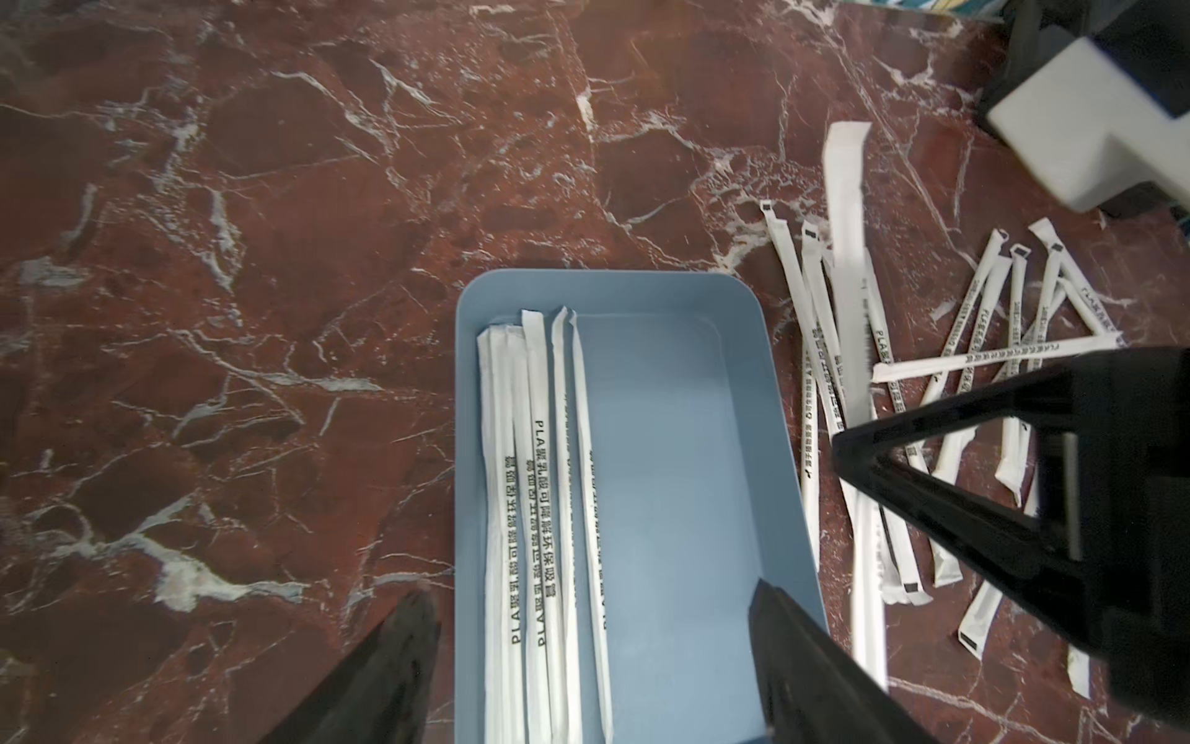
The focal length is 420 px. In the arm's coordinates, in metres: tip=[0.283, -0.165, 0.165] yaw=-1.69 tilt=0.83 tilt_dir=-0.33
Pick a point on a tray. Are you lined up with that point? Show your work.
Tray: at (696, 471)
Spot straight below the gripper: (535, 560)
Offset right in the image ~ 0.099 m
Offset up in the image ~ 0.046 m
Image right, in the arm's axes = (cos(yaw), sin(yaw)) = (cos(-1.69), sin(-1.69)) = (-0.119, -0.993)
Image up, in the arm's axes = (-sin(yaw), cos(yaw)) = (0.993, -0.119)
Move = offset right * image right + offset up * image up = 0.099 * (-0.119, -0.993) + 0.046 * (0.993, -0.119) = (0.034, -0.104) m
New position = tip + move = (0.283, -0.165) + (0.034, -0.104) = (0.317, -0.269) m
Length of the move = sqrt(0.034**2 + (-0.104)**2) = 0.109 m
Lined up (within 0.02 m)? 0.109 >= 0.02, so no
